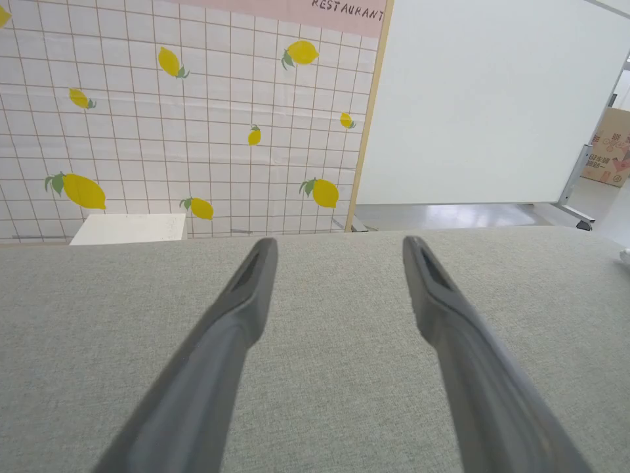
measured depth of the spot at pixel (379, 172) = 44.5 in
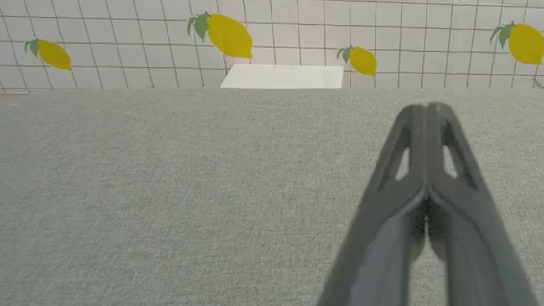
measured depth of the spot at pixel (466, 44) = 34.0 in
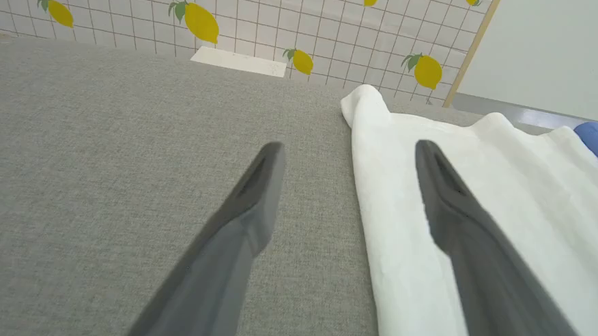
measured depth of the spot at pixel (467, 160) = 11.3 in
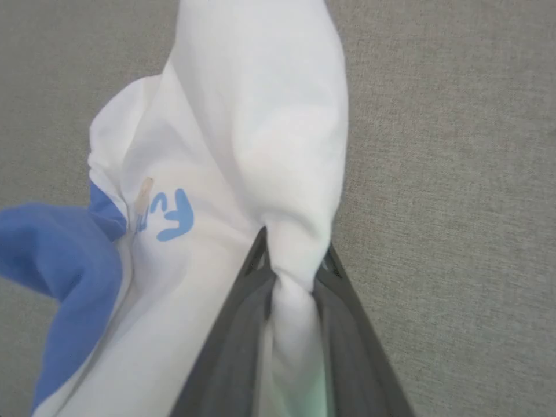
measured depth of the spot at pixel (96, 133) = 6.2 in
